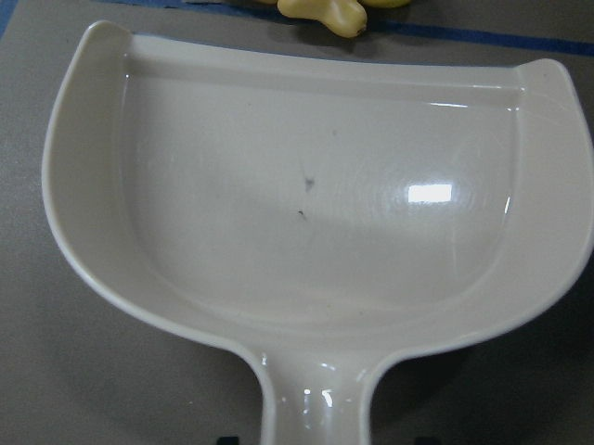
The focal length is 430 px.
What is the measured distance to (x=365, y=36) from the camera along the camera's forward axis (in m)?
0.253

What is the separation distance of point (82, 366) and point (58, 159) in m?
0.090

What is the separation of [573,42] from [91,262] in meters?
0.291

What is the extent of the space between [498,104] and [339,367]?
0.564ft

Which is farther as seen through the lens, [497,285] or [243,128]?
[243,128]

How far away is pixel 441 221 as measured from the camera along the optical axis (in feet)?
0.690

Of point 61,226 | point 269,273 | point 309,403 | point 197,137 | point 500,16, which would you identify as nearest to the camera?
point 309,403

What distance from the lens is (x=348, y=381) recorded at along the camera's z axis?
14.5 cm

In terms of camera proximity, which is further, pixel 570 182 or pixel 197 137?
pixel 197 137

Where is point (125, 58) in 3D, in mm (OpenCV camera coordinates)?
(-91, -88, 229)

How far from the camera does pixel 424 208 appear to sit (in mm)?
212

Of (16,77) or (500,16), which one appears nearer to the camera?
(16,77)

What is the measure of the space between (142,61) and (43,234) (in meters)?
0.102

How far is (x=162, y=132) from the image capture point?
221 millimetres

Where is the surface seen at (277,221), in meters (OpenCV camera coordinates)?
(-0.010, -0.002, 0.207)

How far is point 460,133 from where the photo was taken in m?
0.228

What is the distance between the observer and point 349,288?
0.197 meters

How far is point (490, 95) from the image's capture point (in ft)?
0.768

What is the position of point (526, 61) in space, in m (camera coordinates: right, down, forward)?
(0.134, -0.095, 0.251)

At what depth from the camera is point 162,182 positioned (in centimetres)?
21.1

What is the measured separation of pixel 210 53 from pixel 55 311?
152 mm

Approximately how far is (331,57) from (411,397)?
0.183 meters

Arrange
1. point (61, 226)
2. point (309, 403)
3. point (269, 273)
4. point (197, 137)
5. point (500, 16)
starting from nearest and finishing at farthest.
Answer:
point (309, 403) → point (61, 226) → point (269, 273) → point (197, 137) → point (500, 16)
